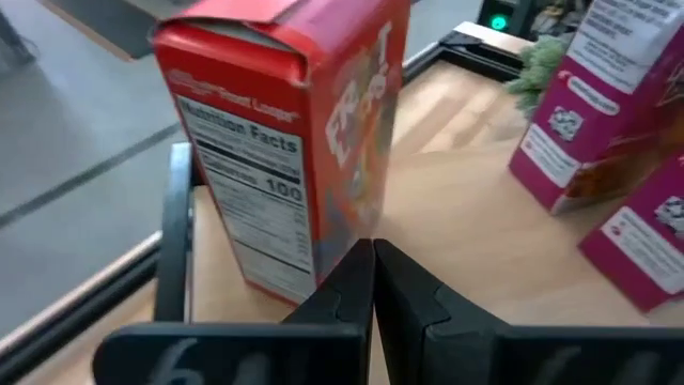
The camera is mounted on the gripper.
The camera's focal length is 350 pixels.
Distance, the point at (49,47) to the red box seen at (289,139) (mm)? 3136 mm.
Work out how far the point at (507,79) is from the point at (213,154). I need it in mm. 575 mm.
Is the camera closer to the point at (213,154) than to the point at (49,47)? Yes.
